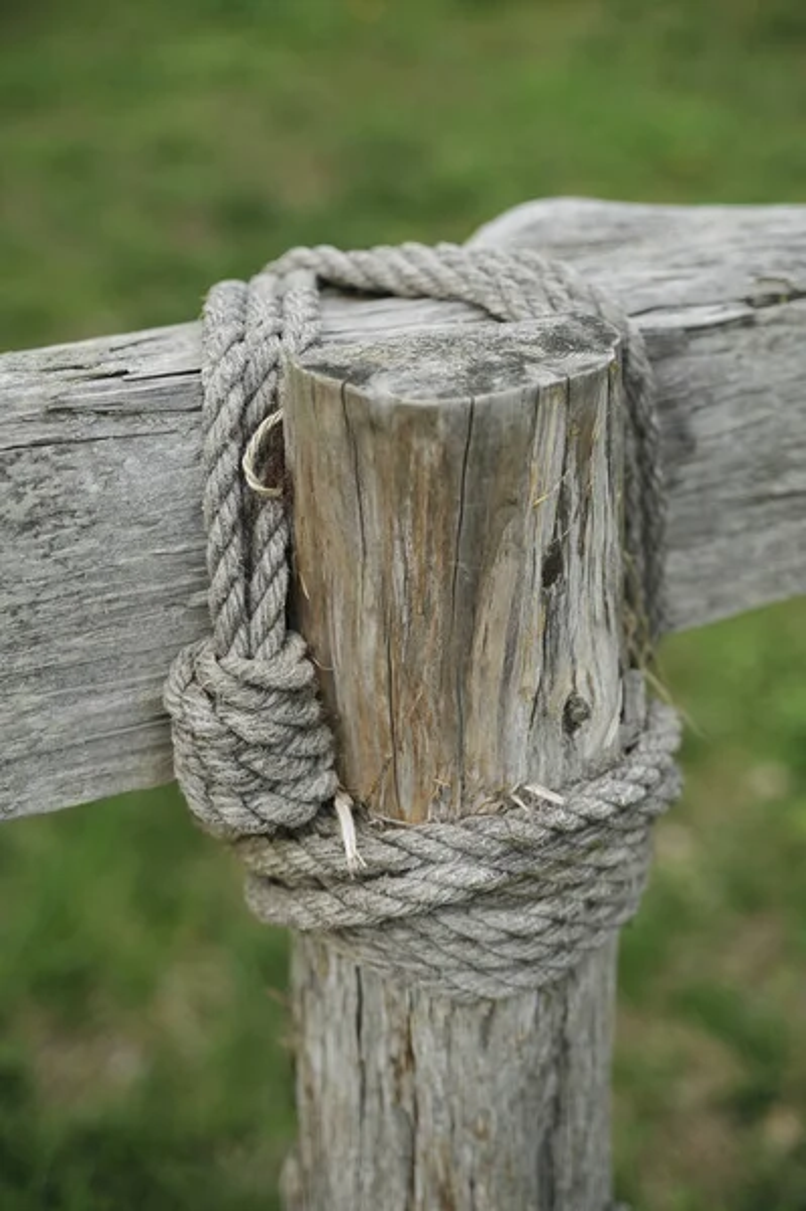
(1) how long the grey rope seen at (281, 729) in real life
Tell me briefly.
Solution: A ruler laid along the grey rope seen at (281, 729) would read about 0.260 m.
(2) The grey rope seen at (281, 729) width? Tell me briefly.
Solution: The span of the grey rope seen at (281, 729) from edge to edge is 0.169 m.
